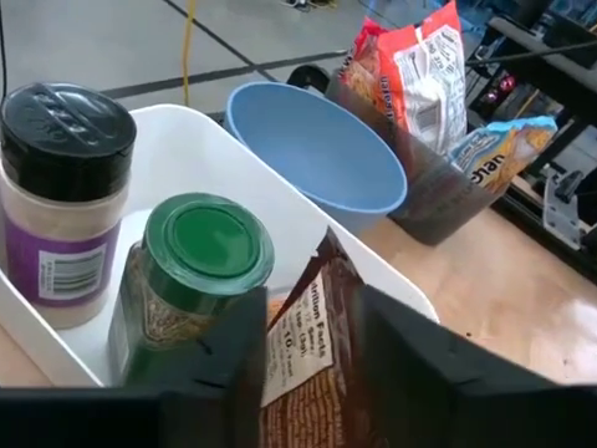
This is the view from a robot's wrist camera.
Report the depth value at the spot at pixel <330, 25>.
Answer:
Roughly 4011 millimeters
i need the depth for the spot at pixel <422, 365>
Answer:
Roughly 68 millimeters
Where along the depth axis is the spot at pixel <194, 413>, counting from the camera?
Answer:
Roughly 43 millimeters
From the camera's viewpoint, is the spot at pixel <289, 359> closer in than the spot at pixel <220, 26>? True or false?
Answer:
True
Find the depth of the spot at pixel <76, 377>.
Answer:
Roughly 146 millimeters
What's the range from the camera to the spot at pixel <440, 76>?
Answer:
Roughly 378 millimeters
